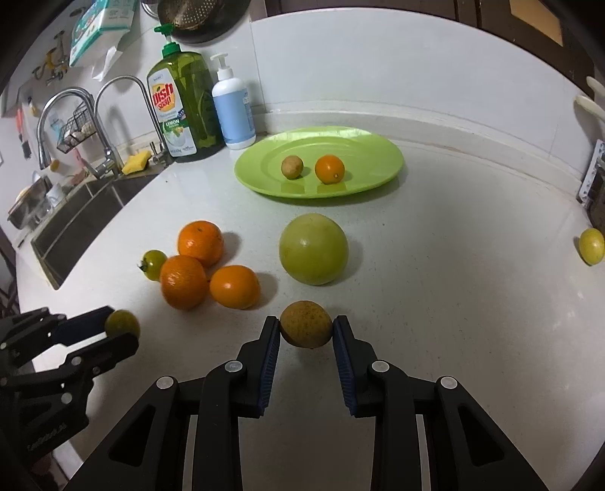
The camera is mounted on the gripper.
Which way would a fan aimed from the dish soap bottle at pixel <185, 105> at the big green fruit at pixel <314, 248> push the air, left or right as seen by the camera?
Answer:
Right
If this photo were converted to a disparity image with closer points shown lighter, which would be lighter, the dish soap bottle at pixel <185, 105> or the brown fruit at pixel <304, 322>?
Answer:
The brown fruit
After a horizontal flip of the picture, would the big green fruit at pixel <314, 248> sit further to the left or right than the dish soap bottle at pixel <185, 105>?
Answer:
Left
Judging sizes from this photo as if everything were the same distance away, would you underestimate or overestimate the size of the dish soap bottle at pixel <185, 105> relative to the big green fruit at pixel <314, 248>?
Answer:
Underestimate
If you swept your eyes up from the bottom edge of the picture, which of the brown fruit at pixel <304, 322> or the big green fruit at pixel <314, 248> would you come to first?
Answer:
The brown fruit
